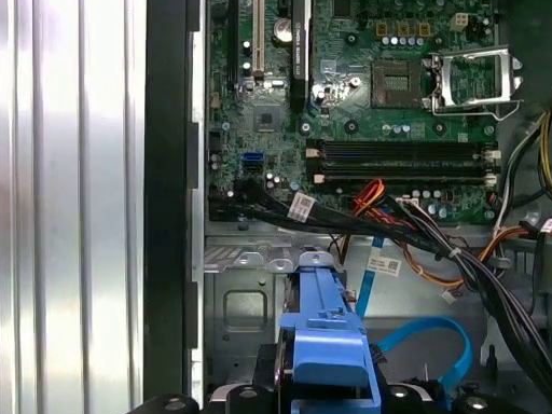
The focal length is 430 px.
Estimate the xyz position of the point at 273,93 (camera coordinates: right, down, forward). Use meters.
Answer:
(-0.002, -0.096, 0.360)

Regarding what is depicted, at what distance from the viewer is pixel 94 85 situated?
0.377m

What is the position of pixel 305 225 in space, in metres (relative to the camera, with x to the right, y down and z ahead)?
(0.020, 0.013, 0.293)

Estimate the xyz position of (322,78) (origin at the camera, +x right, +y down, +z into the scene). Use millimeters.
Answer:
(40, -109, 359)

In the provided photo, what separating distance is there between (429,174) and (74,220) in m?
0.306

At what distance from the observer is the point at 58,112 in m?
0.376

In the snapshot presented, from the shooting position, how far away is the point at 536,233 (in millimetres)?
306

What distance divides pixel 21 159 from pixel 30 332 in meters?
0.151

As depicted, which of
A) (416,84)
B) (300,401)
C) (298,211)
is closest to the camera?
(300,401)

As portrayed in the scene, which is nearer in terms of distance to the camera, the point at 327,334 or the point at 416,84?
the point at 327,334

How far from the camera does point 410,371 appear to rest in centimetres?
37.5

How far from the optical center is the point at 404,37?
35.8 centimetres

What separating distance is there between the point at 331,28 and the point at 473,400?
32.4cm

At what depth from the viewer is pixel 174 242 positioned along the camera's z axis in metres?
0.201

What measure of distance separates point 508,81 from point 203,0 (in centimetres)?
25.7

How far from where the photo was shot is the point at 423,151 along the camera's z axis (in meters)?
0.352

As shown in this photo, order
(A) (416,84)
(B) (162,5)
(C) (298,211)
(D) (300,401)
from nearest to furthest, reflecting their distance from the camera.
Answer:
(D) (300,401) → (B) (162,5) → (C) (298,211) → (A) (416,84)

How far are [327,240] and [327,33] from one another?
0.176 metres

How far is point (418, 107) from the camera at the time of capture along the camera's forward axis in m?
0.359

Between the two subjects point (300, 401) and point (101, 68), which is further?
point (101, 68)

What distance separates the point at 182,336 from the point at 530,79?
31.2 centimetres

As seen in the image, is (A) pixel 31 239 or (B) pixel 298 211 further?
(A) pixel 31 239

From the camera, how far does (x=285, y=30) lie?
13.84 inches
